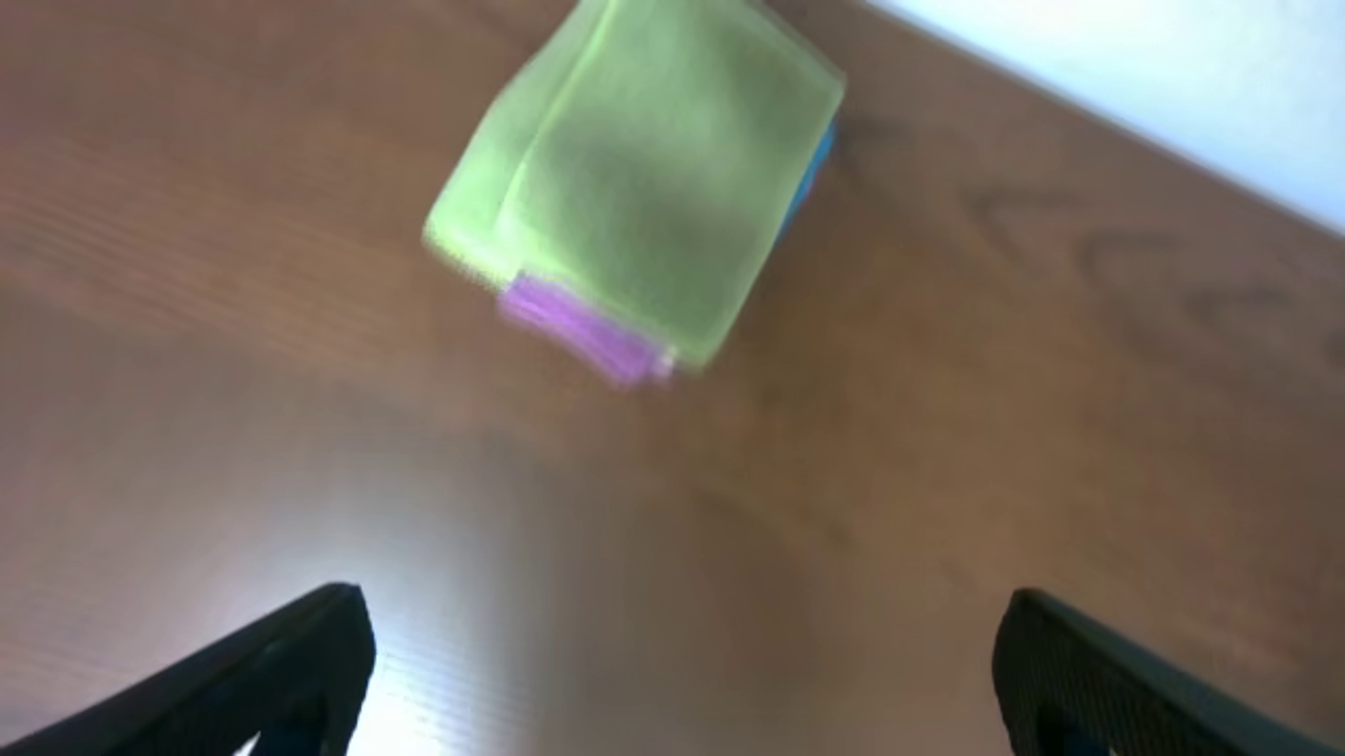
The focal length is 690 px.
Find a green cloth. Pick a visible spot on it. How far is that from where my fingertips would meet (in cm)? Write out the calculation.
Where the fingertips would meet: at (670, 620), depth ≈ 9.5 cm
Green cloth: at (623, 185), depth ≈ 28.6 cm
Forward = object depth - fingertip depth = 28.6 - 9.5 = 19.1 cm
Right of the fingertips ≈ -2.2 cm
Down from the fingertips ≈ -11.5 cm
Distance = sqrt(forward^2 + right^2 + down^2) = sqrt(19.1^2 + (-2.2)^2 + (-11.5)^2) = 22.4 cm
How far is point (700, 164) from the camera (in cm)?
29.7
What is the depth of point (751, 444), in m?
0.42
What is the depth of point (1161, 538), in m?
0.48
